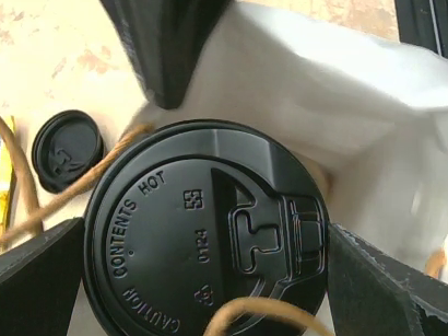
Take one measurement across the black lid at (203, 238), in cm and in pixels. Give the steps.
Actual size ~ 8.2 cm
Opposite edges: (90, 298), (312, 181)
Size in the image = sqrt((312 - 90)**2 + (298 - 181)**2) = 251 px
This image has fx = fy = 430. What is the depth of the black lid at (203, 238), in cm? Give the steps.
Distance = focal length * actual size / size in the image = 430 * 8.2 / 251 = 14.0 cm
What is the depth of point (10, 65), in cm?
62.3
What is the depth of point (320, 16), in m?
0.506
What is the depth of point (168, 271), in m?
0.137
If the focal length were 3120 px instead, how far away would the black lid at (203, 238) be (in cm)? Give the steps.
Distance = focal length * actual size / size in the image = 3120 * 8.2 / 251 = 101.9 cm
